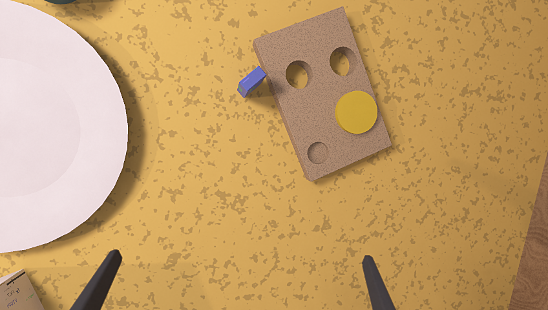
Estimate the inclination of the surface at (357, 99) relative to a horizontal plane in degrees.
0°
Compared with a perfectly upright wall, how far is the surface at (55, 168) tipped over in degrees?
90°
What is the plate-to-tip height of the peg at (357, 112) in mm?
7 mm
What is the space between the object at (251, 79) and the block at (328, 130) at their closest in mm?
8 mm
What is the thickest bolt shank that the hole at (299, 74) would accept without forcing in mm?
31 mm
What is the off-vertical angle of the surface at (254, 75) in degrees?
90°
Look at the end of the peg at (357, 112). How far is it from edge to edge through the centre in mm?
48 mm
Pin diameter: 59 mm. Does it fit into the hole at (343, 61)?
no
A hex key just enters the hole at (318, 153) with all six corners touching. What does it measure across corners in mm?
26 mm
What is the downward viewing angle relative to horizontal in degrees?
80°
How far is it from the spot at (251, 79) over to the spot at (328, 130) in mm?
107 mm
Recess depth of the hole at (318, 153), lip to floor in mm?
7 mm
